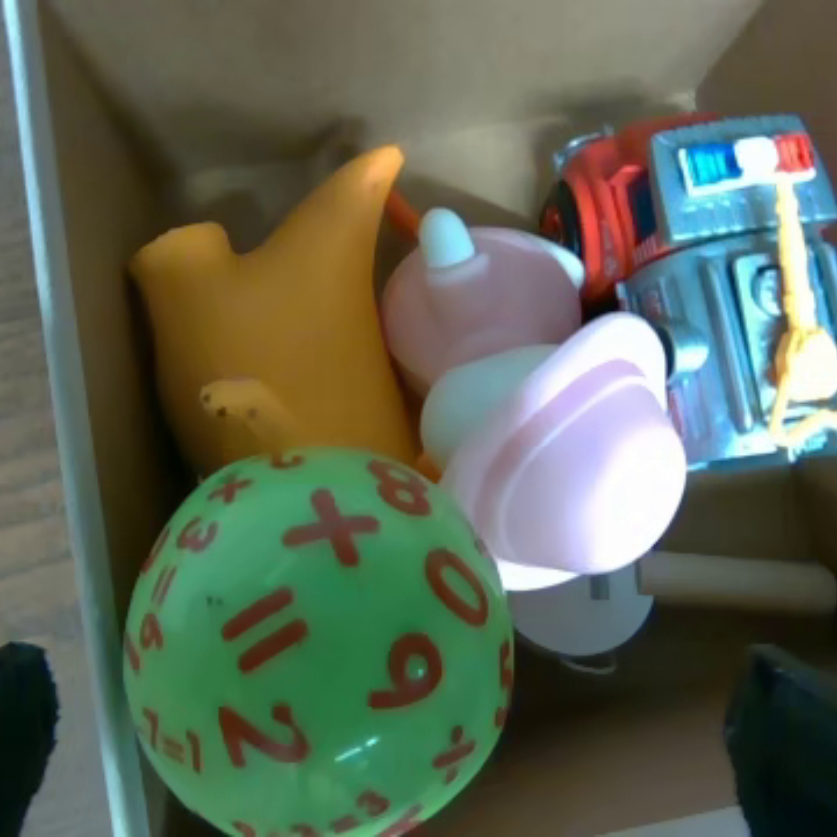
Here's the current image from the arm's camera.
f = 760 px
the pink toy near (482,289) camera depth (inches)	7.3
the container near (182,94) depth along approach from the jaw tips (inches)	5.8
remaining TCP advance to the orange toy near (270,352) (inches)	3.7
the container near (182,94) left/right from fingers (inches)	left 2.0
in-plane offset from the tool axis to the orange toy near (270,352) (inches)	left 1.0 and up 0.3
